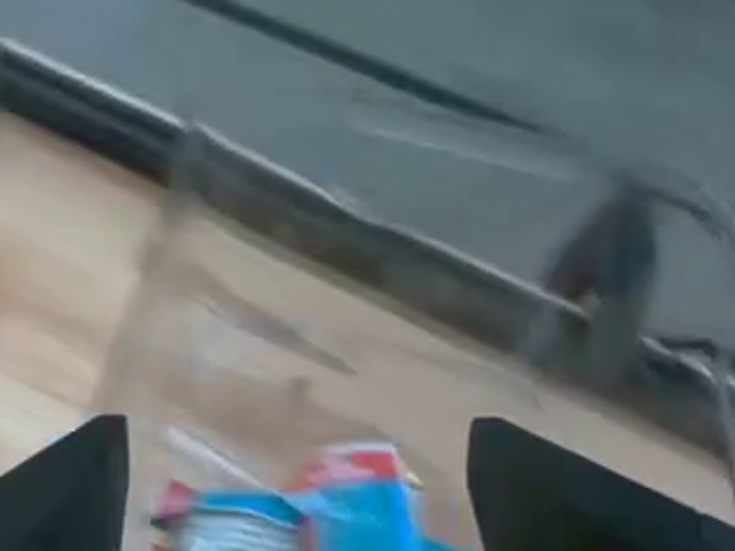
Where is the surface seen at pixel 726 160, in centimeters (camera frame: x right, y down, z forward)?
(84.7, -27.3, 203.2)

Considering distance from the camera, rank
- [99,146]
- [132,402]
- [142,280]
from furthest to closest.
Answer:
[99,146] > [142,280] > [132,402]

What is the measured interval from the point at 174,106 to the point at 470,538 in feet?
0.81

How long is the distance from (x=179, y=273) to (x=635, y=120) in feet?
6.28

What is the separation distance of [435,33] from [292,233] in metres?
1.86

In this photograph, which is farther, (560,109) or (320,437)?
(560,109)

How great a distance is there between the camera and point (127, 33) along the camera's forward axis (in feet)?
1.37

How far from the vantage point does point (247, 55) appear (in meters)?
0.43

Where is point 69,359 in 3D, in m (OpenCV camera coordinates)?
(-0.115, 0.033, 0.280)

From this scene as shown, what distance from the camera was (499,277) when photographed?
14.07 inches

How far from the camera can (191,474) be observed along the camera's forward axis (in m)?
0.26

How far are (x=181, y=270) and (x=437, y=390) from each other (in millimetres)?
119

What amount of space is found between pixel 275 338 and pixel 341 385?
0.109 ft

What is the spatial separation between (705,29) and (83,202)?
2466 mm

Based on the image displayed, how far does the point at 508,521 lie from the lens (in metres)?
0.10

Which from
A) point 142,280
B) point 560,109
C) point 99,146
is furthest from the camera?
point 560,109

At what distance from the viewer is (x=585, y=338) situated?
0.35 m

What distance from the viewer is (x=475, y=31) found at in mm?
2149

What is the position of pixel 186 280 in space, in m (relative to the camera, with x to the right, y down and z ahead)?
(-0.078, 0.002, 0.322)

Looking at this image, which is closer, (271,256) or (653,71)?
(271,256)

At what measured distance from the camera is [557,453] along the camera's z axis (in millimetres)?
97

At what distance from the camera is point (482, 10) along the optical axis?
2227 mm

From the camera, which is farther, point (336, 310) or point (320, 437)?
point (336, 310)
